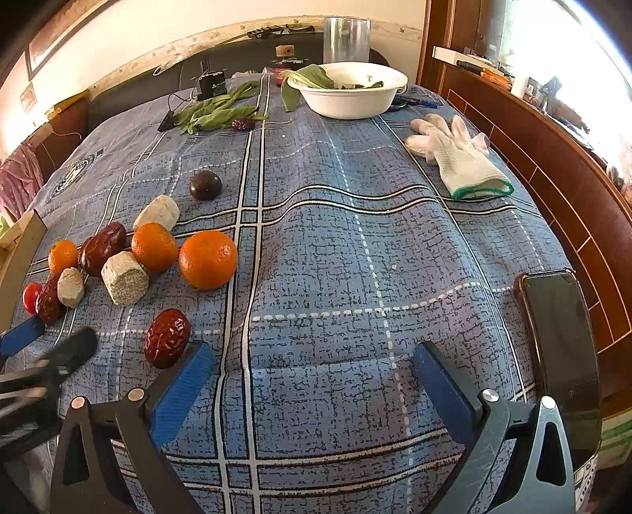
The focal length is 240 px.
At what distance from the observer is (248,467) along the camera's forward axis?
0.080m

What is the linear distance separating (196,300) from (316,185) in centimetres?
11.1

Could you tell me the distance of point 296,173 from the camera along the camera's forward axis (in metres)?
0.182

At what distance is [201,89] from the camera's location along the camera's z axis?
0.315 metres

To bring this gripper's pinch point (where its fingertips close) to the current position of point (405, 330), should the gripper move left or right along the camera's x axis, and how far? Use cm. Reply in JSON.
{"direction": "right", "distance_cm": 4.7}

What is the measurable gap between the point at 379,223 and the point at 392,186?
0.142 ft

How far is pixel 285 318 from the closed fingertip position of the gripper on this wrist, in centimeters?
2.4

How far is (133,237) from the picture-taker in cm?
11.9

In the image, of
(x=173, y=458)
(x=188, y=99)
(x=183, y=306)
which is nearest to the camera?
(x=173, y=458)

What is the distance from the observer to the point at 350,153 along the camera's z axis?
0.199 meters

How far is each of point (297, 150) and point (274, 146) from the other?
0.097 feet

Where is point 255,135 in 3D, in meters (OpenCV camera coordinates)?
(-0.062, -0.152, 0.231)

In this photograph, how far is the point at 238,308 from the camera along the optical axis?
12.3cm

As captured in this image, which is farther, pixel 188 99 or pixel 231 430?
pixel 188 99

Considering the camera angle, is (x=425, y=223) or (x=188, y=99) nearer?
(x=425, y=223)

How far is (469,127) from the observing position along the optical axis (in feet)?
0.879

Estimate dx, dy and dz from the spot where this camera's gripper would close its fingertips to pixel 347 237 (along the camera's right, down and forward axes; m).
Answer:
(0.021, -0.059, 0.017)

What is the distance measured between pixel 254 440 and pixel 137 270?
111 millimetres

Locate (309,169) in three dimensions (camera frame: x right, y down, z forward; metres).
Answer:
(-0.002, -0.082, 0.180)

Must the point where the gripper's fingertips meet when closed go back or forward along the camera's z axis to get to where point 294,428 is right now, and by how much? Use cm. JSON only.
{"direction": "back", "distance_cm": 3.8}

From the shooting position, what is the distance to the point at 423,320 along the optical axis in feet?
0.388

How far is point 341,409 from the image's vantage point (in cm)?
9.6

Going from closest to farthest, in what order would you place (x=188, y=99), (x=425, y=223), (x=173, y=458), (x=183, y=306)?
(x=173, y=458), (x=183, y=306), (x=425, y=223), (x=188, y=99)

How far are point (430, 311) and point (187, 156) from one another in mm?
261

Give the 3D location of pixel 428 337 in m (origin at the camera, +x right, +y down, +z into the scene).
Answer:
(0.060, 0.033, 0.112)

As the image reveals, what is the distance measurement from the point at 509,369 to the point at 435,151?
18.8cm

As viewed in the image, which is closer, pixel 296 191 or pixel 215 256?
pixel 215 256
